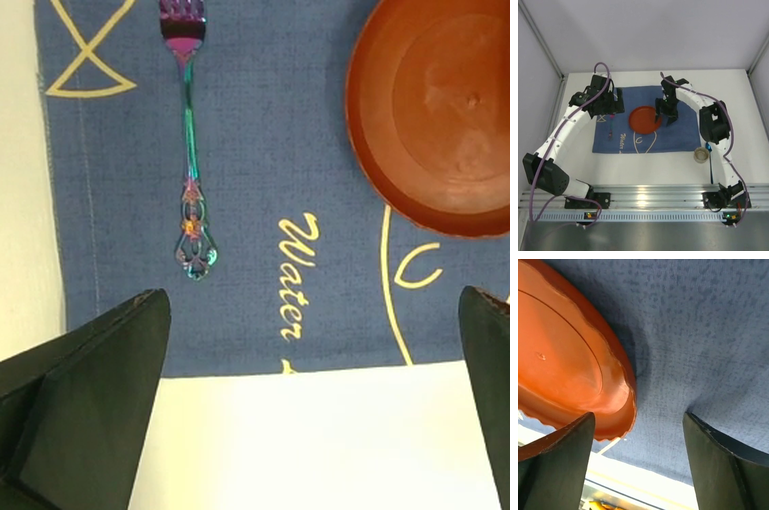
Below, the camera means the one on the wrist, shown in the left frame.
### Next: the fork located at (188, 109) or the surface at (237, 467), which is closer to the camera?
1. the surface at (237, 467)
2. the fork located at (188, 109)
2.

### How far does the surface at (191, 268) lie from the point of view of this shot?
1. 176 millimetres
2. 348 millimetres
2.

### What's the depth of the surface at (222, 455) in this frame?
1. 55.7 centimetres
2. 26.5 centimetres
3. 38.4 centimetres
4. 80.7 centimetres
3.

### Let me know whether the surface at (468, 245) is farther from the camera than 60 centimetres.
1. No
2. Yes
1.

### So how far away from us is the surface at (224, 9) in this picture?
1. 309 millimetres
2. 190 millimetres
1.

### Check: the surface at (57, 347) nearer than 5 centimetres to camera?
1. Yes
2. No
2.

